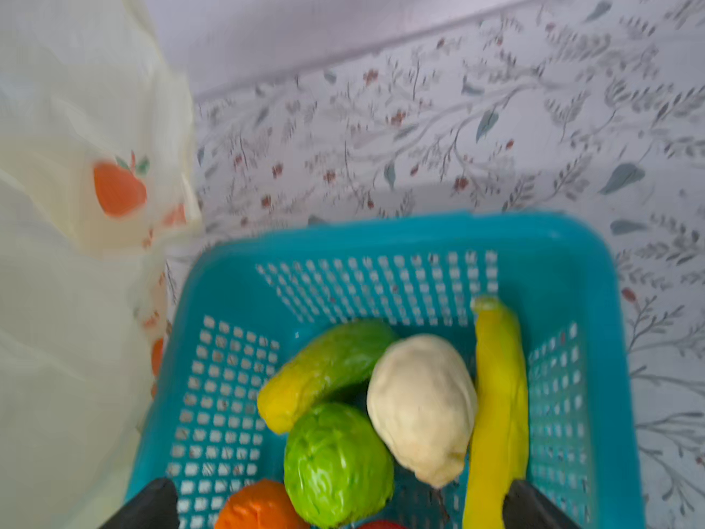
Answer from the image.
Sweeping the green-yellow long fruit seen at <501, 422> away from the green bumpy ball seen at <339, 468> means moving it which way in the image, right or left?
a: left
b: right

b: right

Between the green-yellow long fruit seen at <501, 422> and the image centre, which has the smaller pixel x-coordinate, the centre or the object?
a: the centre
b: the object

a: the centre

